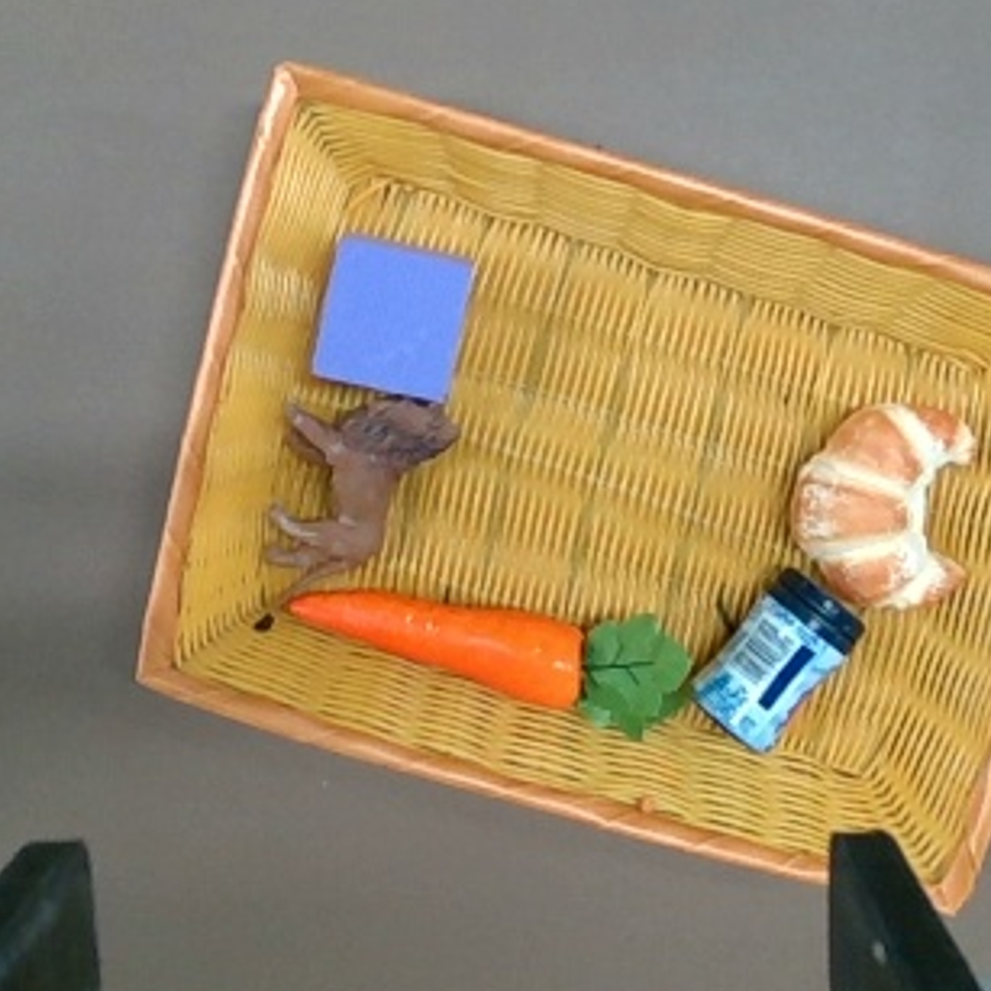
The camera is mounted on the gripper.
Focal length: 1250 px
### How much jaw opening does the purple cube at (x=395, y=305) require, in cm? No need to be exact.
approximately 6 centimeters

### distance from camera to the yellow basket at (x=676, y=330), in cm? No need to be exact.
approximately 59 centimeters

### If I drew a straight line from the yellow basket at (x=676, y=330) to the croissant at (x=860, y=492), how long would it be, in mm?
approximately 114 millimeters

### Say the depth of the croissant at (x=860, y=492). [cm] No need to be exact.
approximately 56 centimeters

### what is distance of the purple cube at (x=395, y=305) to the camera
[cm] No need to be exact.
approximately 53 centimeters

